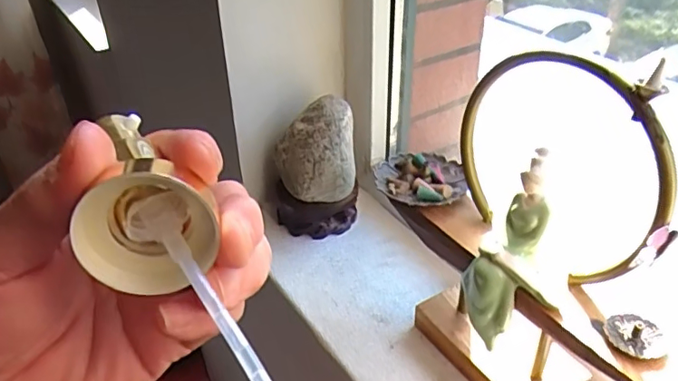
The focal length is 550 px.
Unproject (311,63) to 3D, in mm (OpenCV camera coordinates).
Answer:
(-27, -125, 545)

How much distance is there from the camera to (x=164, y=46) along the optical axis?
0.908 metres

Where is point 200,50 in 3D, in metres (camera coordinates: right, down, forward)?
(-0.214, -0.217, 0.860)

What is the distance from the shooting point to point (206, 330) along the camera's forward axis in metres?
0.168

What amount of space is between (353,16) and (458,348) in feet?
1.219

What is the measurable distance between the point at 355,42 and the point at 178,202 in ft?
1.633

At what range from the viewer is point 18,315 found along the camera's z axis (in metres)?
0.167

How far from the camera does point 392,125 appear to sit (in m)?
0.638

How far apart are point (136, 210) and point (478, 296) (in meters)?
0.302

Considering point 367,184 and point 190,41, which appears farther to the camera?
point 190,41

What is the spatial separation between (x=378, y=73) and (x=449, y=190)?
8.17 inches

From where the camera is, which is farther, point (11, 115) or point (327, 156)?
point (11, 115)

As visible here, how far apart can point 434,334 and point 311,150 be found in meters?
0.208

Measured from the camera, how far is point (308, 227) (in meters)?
0.590

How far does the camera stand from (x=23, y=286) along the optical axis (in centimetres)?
16.5

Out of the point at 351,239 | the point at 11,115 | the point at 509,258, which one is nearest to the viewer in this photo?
the point at 509,258

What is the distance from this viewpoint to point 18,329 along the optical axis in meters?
0.169

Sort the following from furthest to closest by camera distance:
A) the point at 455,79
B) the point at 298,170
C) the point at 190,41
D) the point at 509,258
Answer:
the point at 190,41 → the point at 455,79 → the point at 298,170 → the point at 509,258

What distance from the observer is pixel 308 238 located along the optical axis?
59.8 centimetres

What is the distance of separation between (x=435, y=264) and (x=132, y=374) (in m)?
0.409

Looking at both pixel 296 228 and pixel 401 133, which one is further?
pixel 401 133

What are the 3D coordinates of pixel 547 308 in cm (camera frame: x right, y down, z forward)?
(13.6, 7.7, 36.2)

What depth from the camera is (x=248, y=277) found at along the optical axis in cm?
17.1
